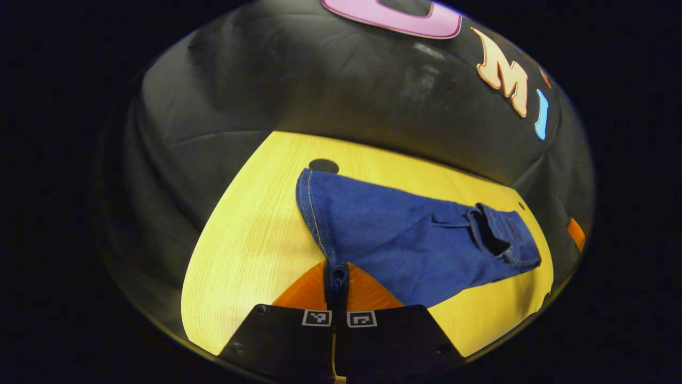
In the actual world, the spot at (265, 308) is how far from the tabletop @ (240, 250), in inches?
Looks like 5.0 inches.
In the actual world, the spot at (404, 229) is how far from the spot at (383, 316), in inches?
Looks like 7.2 inches.
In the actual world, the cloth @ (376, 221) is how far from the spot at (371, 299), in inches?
Looks like 6.0 inches.
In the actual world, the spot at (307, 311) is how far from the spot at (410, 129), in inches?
Looks like 17.0 inches.
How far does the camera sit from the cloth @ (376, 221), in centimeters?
It's roughly 23.1 centimeters from the lens.
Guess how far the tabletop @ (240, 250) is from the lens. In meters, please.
Approximately 0.162 meters.
